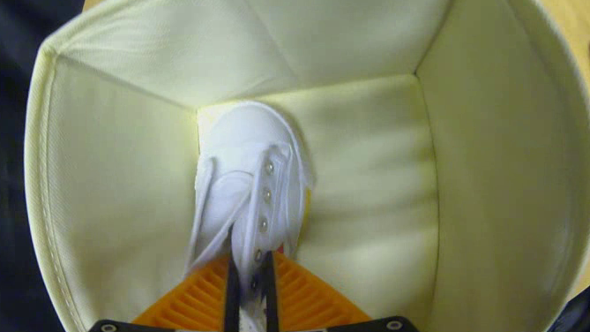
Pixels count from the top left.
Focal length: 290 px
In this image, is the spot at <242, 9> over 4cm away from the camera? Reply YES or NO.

YES

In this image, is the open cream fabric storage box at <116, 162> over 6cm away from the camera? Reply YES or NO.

YES

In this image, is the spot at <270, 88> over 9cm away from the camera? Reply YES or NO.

YES

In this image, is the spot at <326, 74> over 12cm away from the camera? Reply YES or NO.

YES

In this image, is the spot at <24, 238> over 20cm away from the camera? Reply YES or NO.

YES

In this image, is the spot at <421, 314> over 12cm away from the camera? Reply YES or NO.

YES

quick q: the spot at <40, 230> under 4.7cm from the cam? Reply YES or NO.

NO

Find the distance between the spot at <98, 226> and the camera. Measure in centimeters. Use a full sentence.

The spot at <98, 226> has a depth from the camera of 10.8cm.

